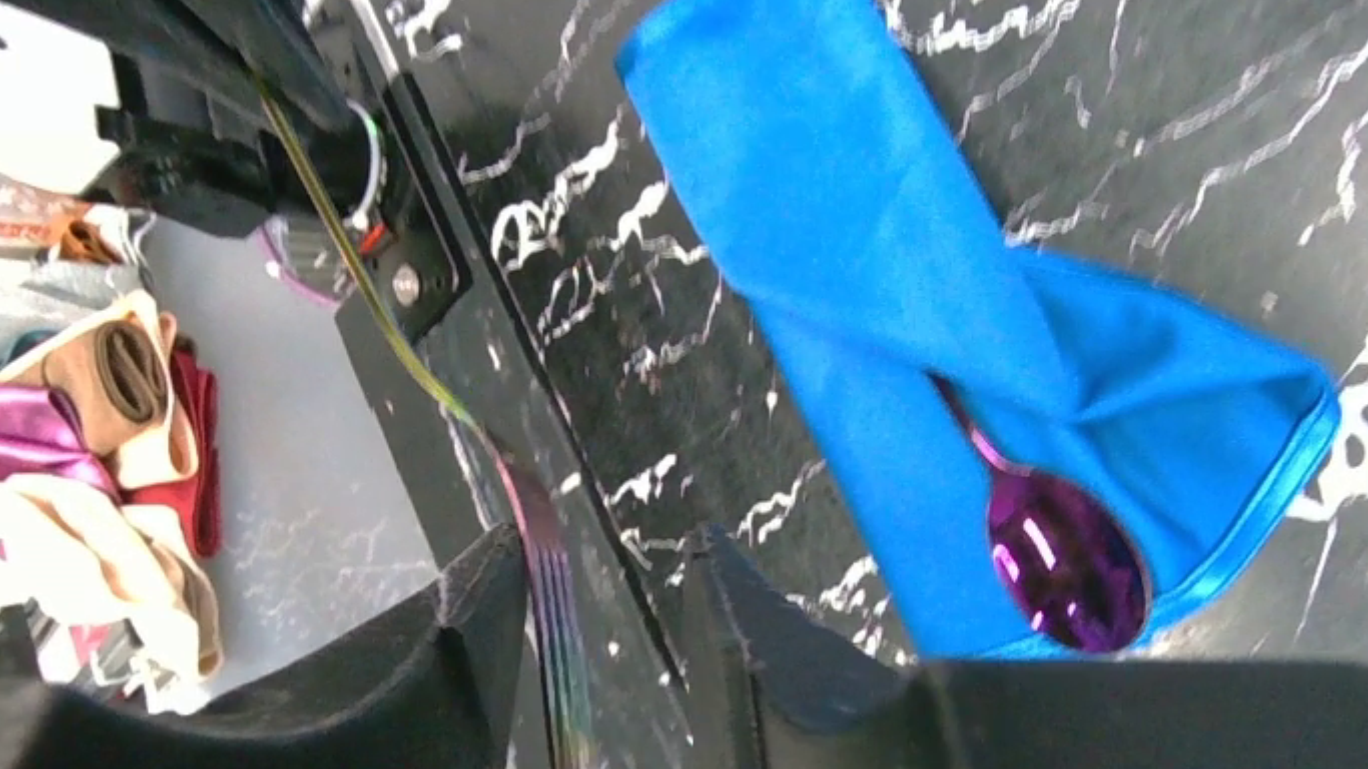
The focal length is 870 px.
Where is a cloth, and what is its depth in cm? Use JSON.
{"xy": [1124, 391], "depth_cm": 22.9}
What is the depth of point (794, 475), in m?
0.321
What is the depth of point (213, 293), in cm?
60.1
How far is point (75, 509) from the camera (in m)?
0.636
